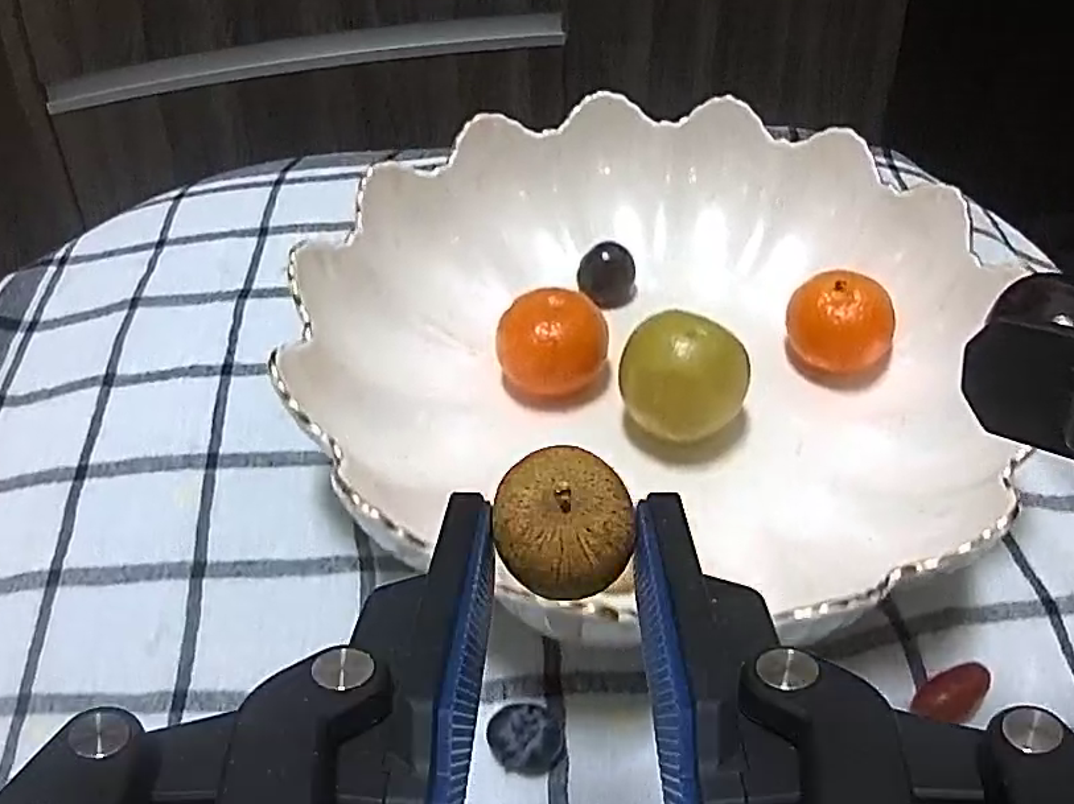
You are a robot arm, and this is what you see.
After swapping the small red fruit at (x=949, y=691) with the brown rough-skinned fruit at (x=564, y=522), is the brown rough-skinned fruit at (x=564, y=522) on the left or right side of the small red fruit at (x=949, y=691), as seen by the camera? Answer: Right.
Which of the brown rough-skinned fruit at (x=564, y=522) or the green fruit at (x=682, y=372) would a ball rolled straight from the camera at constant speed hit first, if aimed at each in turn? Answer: The brown rough-skinned fruit.
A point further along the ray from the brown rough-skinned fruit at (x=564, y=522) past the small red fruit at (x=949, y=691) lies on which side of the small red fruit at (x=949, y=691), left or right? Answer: Right.
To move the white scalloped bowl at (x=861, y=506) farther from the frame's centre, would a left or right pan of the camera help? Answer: Left.
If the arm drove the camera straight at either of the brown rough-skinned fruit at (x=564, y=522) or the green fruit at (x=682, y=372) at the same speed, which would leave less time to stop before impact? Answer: The brown rough-skinned fruit.
